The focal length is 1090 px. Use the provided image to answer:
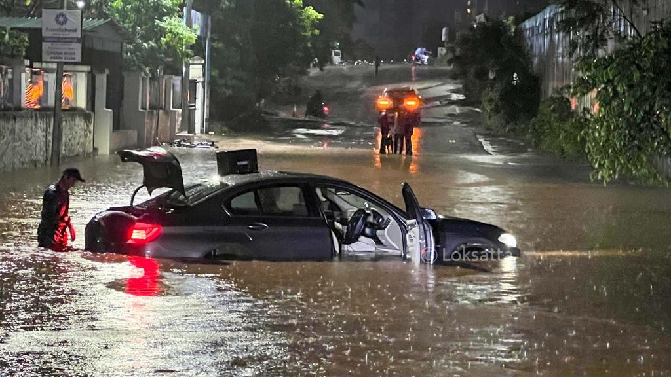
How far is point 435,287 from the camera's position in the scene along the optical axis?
425 inches

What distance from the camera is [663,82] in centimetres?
1020

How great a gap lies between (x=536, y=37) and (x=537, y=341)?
3815cm

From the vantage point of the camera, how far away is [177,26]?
37.6 meters

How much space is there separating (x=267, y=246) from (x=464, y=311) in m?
2.43

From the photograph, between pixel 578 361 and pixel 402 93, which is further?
pixel 402 93

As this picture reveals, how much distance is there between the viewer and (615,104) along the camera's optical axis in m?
10.6

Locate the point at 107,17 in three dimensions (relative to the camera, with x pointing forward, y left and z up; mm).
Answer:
(38656, 8073, 6075)

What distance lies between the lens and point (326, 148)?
34344 mm

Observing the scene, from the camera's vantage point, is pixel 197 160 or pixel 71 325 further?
pixel 197 160

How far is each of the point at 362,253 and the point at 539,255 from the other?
2.73 m

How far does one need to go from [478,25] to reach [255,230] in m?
40.1

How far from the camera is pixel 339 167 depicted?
2595cm

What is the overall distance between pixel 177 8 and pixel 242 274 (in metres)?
28.6

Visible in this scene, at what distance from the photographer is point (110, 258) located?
1128cm

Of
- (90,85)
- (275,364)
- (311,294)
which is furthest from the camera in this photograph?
(90,85)

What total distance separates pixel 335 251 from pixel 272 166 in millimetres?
14751

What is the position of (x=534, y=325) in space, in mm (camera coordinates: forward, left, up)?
(9172, -1673, -1155)

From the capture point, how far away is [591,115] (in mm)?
11234

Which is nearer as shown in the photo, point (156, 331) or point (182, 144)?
point (156, 331)

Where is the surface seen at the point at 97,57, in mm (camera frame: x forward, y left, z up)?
(32781, 7161, 3930)

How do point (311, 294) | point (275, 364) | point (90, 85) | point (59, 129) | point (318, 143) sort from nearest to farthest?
point (275, 364) → point (311, 294) → point (59, 129) → point (90, 85) → point (318, 143)

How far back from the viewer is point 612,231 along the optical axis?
15.8 m
